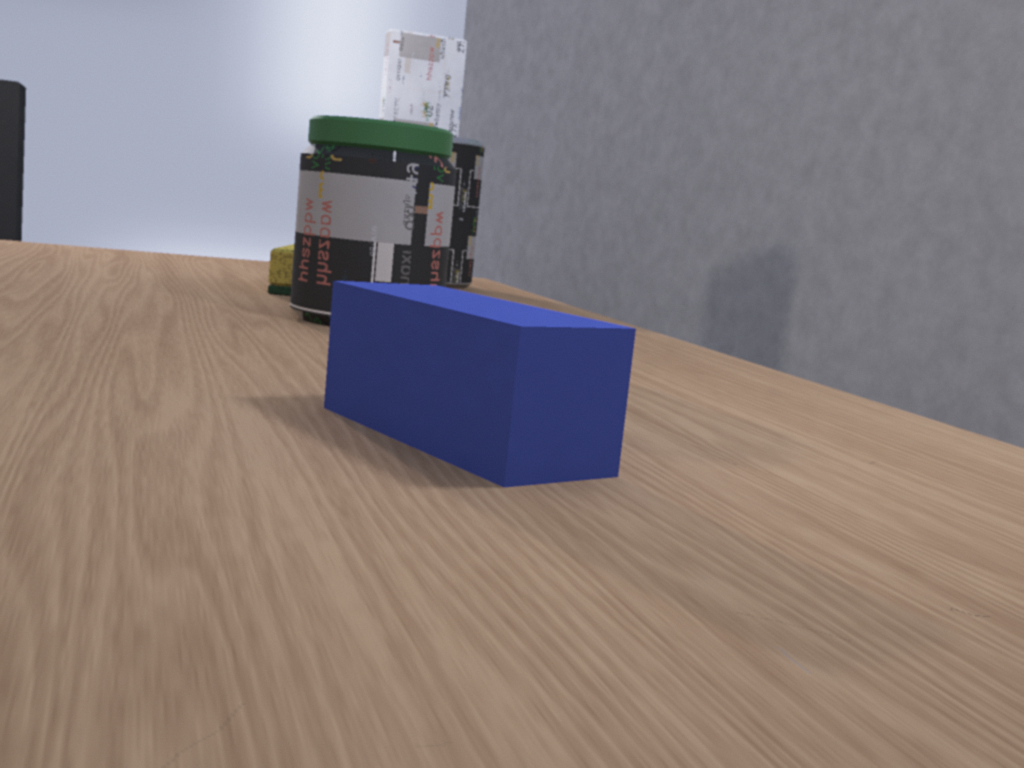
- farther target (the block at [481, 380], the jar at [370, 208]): The jar
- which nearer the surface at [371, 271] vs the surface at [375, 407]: The surface at [375, 407]
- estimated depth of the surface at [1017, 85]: 2815 mm
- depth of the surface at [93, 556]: 201 mm
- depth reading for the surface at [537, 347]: 278 mm
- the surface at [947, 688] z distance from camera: 181 mm
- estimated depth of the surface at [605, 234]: 4417 mm
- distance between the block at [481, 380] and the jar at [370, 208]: 286 mm
